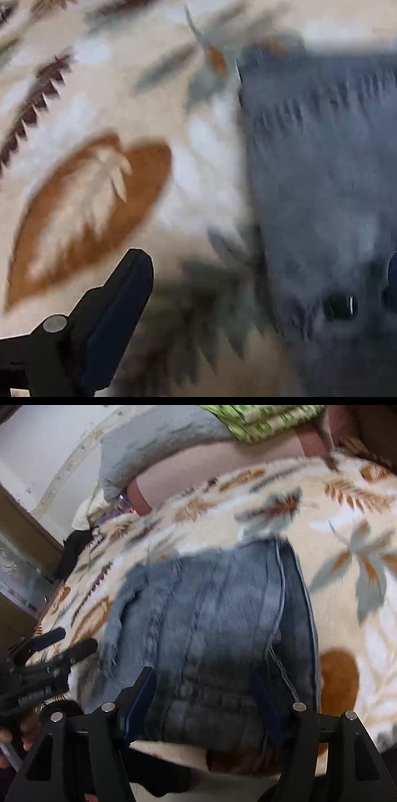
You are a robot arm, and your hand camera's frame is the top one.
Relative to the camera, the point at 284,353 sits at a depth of 15.6 cm.
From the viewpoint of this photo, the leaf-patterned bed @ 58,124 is 30.0 cm away.
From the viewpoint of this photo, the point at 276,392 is 15.0 cm away.
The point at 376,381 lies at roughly 11.0 cm from the camera.
